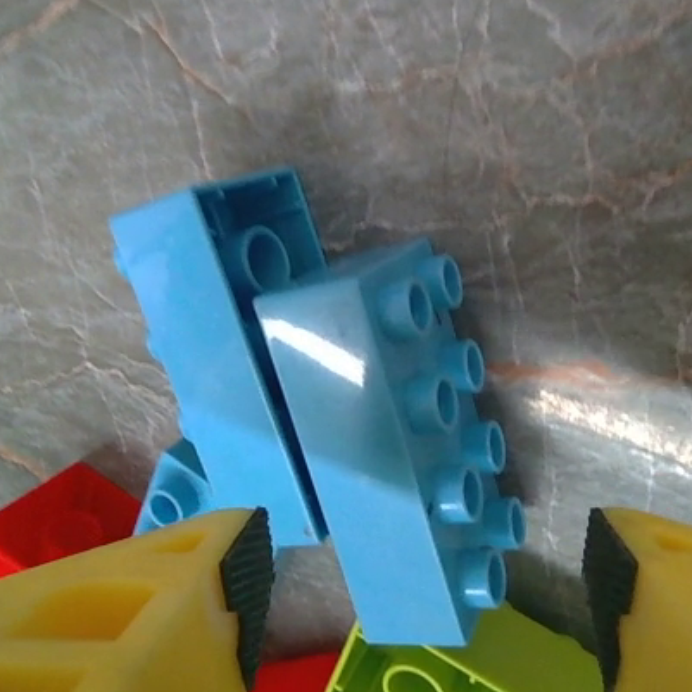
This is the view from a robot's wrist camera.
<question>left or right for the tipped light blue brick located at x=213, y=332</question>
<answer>left</answer>
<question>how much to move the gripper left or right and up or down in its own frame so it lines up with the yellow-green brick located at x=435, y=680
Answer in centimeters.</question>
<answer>right: 0.2 cm, down: 5.0 cm</answer>
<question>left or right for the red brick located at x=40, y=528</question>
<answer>left</answer>
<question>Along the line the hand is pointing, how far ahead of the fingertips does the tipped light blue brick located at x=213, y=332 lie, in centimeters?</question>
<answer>approx. 2.8 cm</answer>
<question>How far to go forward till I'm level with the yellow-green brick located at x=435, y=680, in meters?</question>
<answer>approx. 0.012 m</answer>
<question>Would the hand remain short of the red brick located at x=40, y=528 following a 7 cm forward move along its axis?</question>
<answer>no</answer>
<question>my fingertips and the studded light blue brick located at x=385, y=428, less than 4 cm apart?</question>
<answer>yes</answer>
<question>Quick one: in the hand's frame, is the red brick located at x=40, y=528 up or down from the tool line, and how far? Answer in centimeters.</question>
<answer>down: 4.9 cm</answer>
